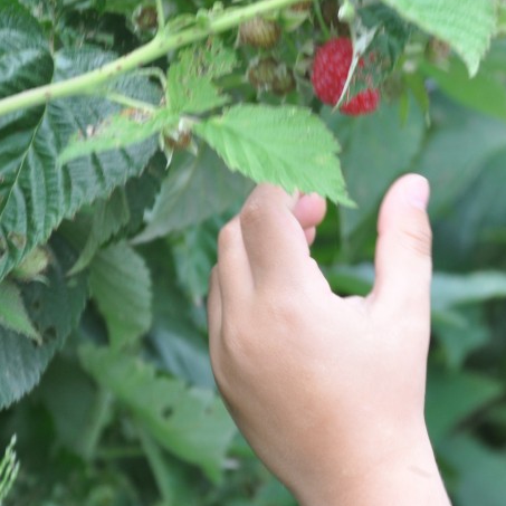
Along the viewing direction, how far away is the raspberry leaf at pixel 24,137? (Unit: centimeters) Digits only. 47.4
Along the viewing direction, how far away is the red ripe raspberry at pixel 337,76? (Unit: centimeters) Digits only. 49.9
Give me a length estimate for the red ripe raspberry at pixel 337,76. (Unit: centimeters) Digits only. 2.3
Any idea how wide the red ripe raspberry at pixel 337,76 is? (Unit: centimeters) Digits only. 1.6
